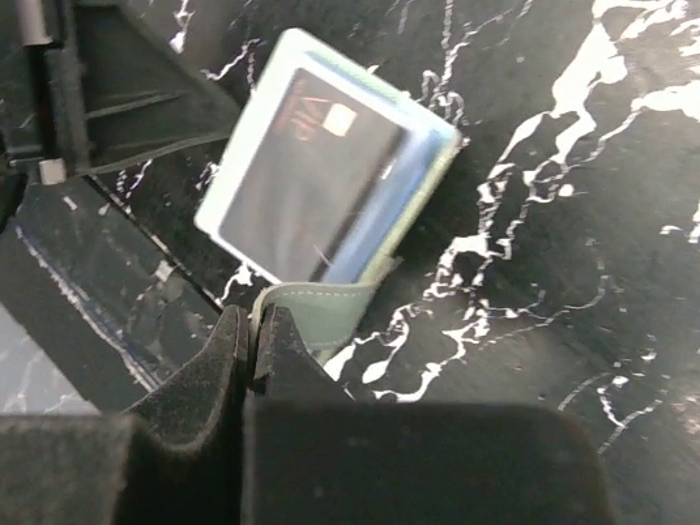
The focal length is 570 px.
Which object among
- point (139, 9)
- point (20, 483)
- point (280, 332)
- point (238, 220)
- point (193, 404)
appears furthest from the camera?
point (139, 9)

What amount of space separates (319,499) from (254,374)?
7.0 cm

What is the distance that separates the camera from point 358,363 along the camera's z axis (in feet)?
0.863

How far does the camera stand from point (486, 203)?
0.749 feet

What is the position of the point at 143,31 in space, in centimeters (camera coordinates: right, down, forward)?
(-7.7, -8.6, 20.2)

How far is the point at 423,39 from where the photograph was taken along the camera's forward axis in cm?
22.6

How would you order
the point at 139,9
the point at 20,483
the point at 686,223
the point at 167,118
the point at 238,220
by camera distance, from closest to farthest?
the point at 20,483 → the point at 686,223 → the point at 167,118 → the point at 238,220 → the point at 139,9

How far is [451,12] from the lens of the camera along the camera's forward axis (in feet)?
0.723

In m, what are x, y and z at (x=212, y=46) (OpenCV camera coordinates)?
(-0.066, -0.103, 0.263)

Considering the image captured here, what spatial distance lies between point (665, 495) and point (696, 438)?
26mm

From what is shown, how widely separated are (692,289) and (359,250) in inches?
4.68

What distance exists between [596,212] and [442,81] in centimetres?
7.5

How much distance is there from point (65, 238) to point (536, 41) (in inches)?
10.83

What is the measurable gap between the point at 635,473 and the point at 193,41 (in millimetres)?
264

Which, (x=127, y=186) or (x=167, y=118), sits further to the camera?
(x=127, y=186)

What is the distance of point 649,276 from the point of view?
0.212 meters

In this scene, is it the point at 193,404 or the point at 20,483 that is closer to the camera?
the point at 20,483

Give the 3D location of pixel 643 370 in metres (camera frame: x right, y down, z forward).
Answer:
(0.106, 0.039, 0.218)

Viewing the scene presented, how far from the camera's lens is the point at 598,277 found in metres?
0.218

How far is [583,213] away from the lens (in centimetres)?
21.6

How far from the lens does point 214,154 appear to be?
0.894 ft

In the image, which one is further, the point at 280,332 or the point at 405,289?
the point at 405,289

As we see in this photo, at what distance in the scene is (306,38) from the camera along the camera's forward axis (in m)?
0.237
